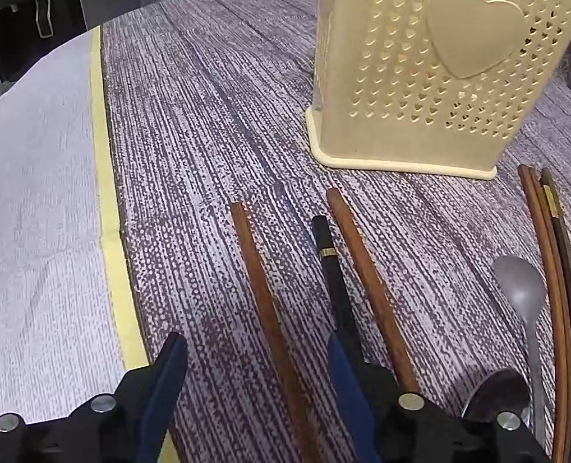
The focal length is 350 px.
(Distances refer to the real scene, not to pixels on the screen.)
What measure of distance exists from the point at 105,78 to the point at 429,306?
11.64 inches

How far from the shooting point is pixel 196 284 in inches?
5.76

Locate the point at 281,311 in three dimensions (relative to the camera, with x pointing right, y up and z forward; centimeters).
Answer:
(-0.2, -3.3, 14.1)

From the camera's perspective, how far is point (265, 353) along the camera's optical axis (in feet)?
0.426

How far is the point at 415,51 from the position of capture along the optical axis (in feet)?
0.442

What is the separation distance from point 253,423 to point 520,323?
13.9cm

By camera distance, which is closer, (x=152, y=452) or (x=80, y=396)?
(x=152, y=452)

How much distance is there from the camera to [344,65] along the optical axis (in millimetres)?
144

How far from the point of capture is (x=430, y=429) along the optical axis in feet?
0.207

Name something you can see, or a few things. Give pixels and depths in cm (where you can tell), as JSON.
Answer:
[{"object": "water dispenser", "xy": [21, 1]}, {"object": "black chopstick", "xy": [337, 282], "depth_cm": 14.8}, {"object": "brown chopstick", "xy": [272, 348], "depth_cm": 13.1}, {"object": "cream perforated utensil holder", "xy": [440, 62], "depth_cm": 13.8}]

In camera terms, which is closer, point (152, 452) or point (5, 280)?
point (152, 452)

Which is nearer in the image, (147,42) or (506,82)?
(506,82)

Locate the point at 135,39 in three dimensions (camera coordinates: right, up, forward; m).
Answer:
(-0.151, 0.203, 0.293)

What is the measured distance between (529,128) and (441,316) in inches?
9.49

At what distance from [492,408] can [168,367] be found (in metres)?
0.116

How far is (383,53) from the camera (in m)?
0.138

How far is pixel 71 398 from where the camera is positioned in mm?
109

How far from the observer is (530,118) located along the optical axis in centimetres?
27.0
